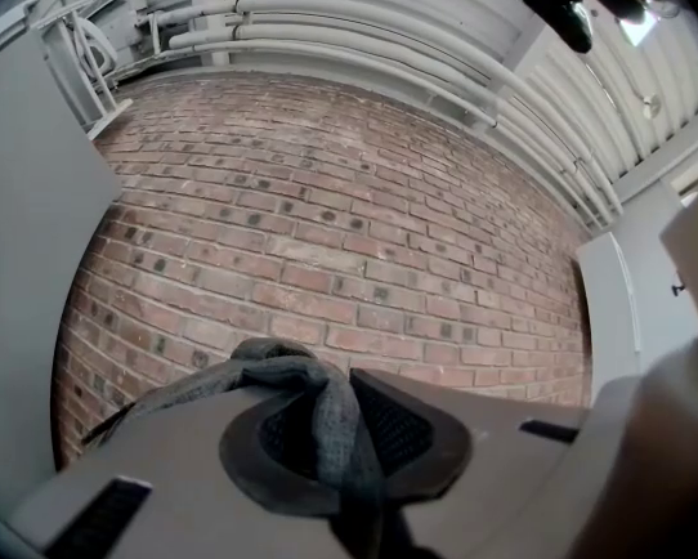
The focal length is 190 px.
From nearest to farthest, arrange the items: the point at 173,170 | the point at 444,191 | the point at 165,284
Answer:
1. the point at 165,284
2. the point at 173,170
3. the point at 444,191

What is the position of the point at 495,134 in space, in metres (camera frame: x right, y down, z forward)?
(0.982, -0.946, 0.935)

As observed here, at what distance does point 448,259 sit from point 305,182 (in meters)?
0.484

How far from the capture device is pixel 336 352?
405 millimetres

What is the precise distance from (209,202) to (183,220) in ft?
0.279

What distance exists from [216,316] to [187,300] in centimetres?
8.4

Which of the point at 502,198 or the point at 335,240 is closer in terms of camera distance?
the point at 335,240

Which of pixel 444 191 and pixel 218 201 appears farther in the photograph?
pixel 444 191

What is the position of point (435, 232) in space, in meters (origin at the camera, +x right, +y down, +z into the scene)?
(0.274, -0.146, 0.576)

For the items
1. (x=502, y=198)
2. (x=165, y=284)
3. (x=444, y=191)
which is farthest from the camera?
(x=502, y=198)

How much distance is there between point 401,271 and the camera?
503 mm

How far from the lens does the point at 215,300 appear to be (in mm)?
372

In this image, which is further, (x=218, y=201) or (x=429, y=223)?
(x=429, y=223)

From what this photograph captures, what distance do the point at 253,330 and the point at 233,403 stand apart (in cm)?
35.7

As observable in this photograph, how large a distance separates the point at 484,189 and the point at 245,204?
97.0cm

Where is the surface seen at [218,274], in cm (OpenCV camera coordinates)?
(-29.8, -0.9, 38.9)

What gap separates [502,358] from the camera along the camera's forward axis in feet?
1.658

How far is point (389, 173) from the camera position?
0.612m

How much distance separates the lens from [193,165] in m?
0.452

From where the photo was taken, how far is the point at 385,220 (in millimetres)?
541

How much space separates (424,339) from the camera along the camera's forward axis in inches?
18.18

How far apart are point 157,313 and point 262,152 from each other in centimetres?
55.1

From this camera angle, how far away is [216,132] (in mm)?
511
